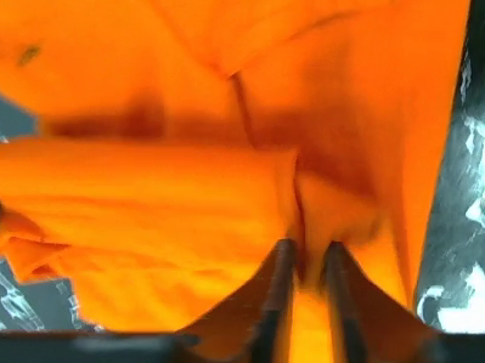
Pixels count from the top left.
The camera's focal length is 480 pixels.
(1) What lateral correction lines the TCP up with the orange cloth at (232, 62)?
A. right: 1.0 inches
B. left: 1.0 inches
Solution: B
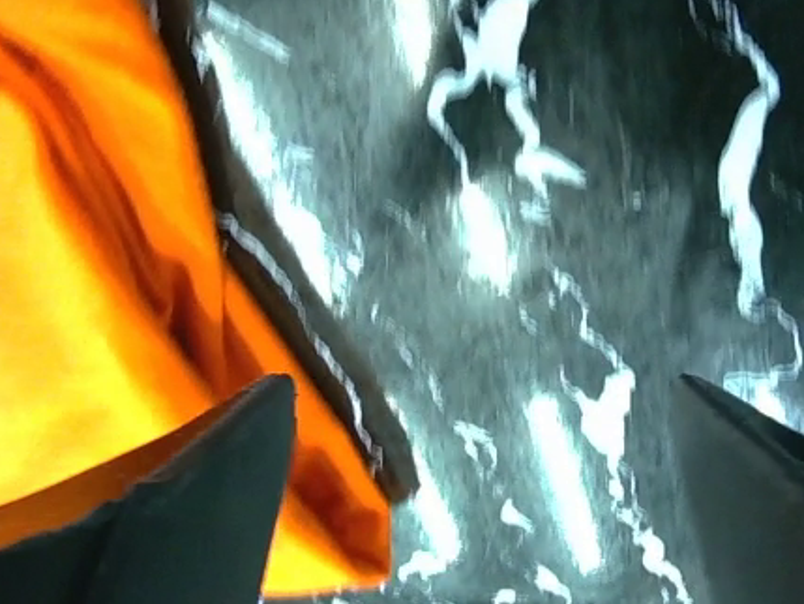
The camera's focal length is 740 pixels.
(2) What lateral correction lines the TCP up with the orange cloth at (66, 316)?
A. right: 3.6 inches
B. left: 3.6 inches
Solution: B
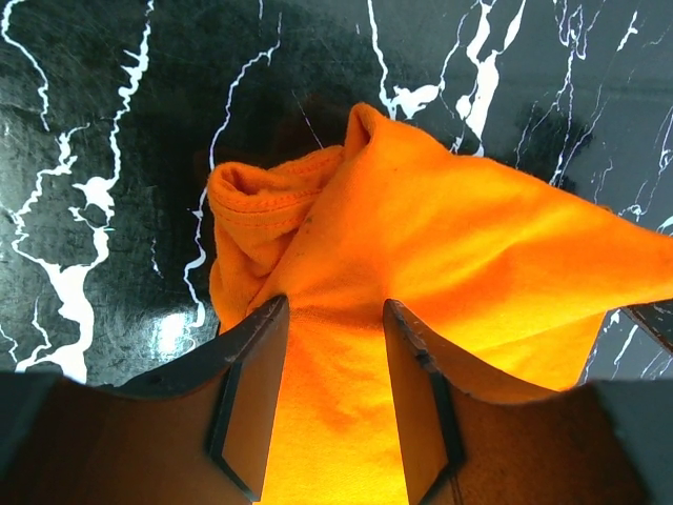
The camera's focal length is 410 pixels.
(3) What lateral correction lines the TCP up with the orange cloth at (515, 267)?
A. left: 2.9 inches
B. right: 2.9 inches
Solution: B
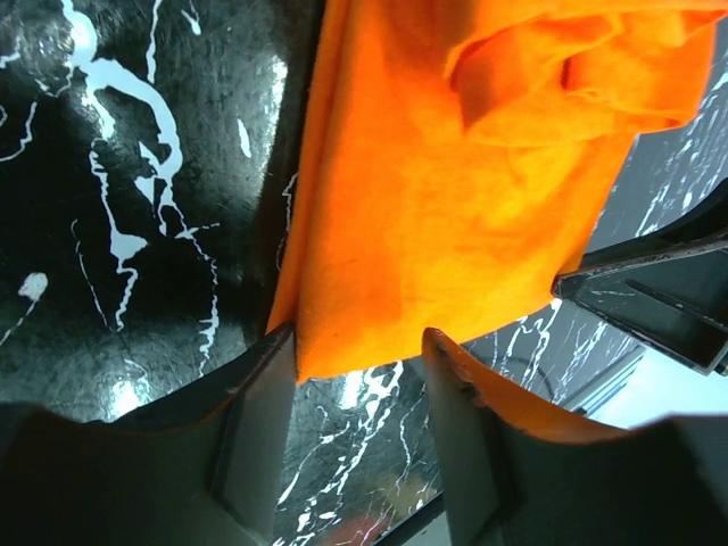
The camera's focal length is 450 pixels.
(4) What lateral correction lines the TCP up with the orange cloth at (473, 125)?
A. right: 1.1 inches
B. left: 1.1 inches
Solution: A
